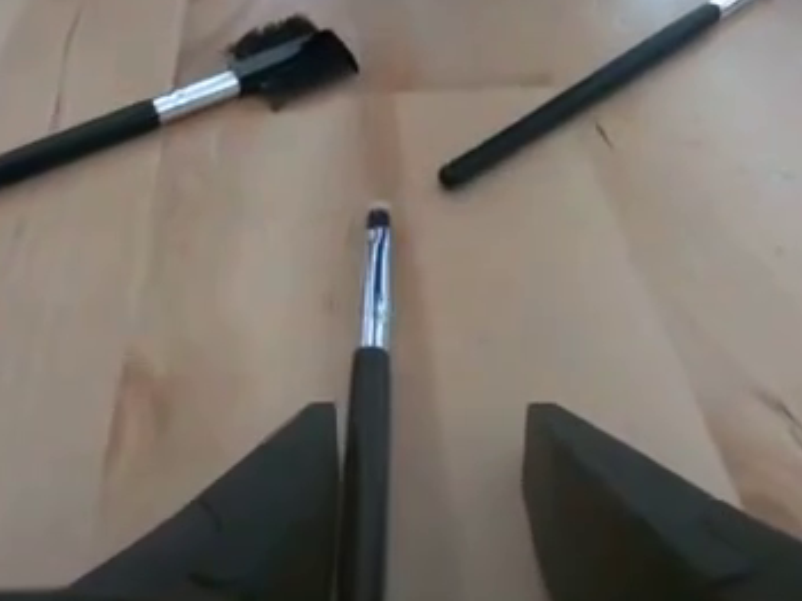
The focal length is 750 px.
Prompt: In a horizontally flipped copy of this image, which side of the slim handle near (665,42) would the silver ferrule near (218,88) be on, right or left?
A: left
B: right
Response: B

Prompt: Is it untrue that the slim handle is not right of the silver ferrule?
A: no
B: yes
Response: B

